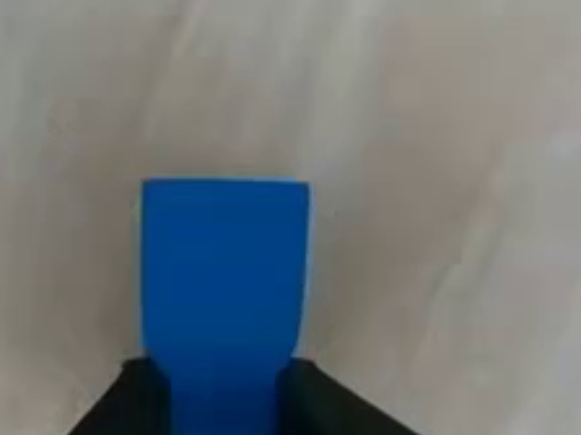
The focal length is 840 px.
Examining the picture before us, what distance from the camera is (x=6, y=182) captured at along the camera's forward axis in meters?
0.106

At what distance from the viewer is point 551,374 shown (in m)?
0.124

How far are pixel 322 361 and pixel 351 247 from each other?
1.6 cm

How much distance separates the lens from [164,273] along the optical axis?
97 mm

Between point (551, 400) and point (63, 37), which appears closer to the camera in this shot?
point (63, 37)

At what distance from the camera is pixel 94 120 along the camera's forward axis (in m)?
0.107

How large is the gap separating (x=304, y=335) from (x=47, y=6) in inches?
2.18

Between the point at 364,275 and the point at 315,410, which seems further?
the point at 364,275

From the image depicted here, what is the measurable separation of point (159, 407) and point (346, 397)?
2.0 centimetres

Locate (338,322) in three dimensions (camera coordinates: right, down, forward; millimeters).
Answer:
(6, 14, 117)

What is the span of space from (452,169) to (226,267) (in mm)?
37

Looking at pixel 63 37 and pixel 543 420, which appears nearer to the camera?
pixel 63 37

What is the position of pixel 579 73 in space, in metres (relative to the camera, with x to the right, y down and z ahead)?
(0.037, -0.019, 0.119)

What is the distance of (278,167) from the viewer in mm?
113

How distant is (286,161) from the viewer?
0.370 ft

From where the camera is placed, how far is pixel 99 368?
112 mm

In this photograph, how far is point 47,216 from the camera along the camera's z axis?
10.8 cm

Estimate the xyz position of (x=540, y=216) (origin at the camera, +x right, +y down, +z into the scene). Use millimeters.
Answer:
(33, 0, 121)

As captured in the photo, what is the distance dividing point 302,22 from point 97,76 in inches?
1.07

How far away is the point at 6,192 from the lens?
0.106m

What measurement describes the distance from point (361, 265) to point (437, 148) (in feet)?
0.060
